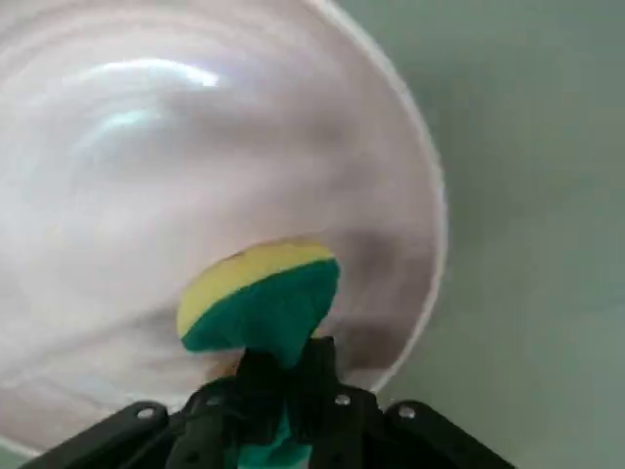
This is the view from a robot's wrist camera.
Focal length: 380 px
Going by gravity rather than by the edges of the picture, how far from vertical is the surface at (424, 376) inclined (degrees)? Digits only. 90
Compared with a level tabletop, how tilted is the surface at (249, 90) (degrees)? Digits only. 8
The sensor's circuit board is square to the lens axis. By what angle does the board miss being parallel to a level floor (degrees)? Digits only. 22
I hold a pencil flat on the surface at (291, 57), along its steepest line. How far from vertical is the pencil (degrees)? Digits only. 61
